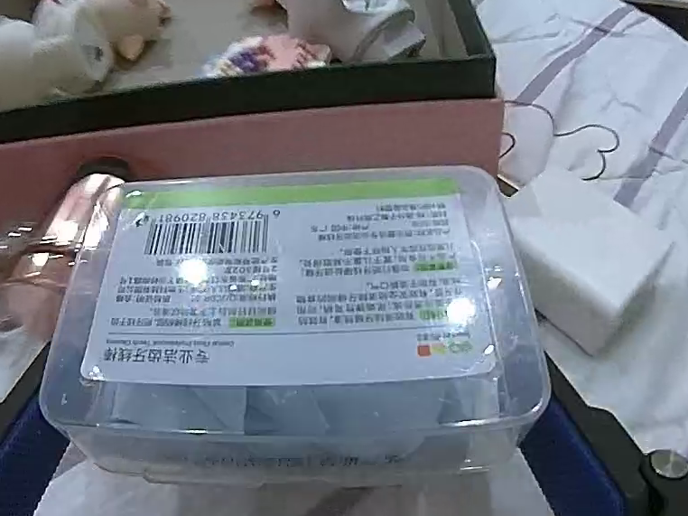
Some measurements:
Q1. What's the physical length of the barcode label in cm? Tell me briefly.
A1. About 7.0 cm, I think.

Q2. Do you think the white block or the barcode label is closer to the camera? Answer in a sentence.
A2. It looks like the barcode label is nearer.

